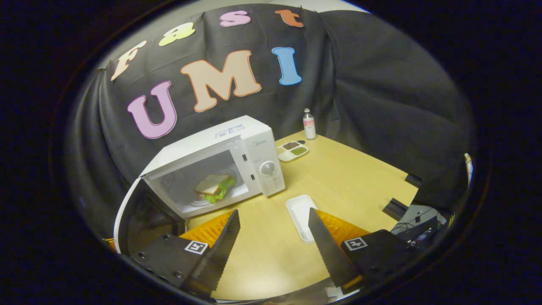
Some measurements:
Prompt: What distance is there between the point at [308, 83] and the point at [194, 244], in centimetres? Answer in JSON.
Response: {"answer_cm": 91.0}

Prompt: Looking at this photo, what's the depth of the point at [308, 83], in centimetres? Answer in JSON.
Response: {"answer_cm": 70.2}

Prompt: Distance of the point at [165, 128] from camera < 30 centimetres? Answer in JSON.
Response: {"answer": false}

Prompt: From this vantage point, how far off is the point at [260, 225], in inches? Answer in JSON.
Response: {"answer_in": 13.7}

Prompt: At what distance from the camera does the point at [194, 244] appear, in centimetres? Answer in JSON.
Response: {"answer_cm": 6.1}

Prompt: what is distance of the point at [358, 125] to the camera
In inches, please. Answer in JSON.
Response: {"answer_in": 32.3}

